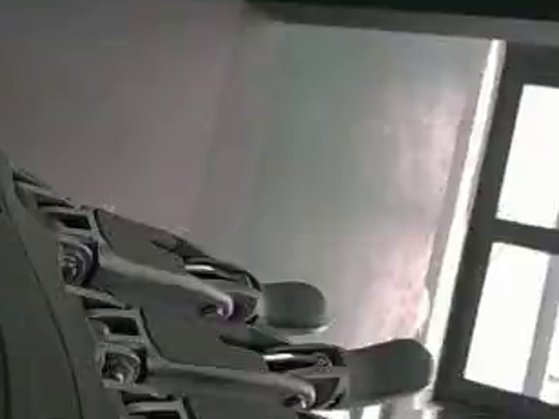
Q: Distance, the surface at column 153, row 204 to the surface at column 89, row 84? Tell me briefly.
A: roughly 2.8 inches
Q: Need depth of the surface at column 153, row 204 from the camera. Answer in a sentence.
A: The depth is 15.6 inches.
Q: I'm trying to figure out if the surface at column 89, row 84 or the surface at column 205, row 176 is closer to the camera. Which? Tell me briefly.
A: Looks like the surface at column 89, row 84.
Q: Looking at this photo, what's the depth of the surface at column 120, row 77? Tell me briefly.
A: Depth: 14.3 inches.
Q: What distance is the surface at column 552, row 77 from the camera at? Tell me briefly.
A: About 98.7 inches from the camera.
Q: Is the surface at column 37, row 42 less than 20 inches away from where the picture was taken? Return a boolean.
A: True
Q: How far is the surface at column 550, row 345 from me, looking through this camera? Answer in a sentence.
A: That's 94.1 inches.
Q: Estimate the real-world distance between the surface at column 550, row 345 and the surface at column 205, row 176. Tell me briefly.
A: About 86.8 inches.
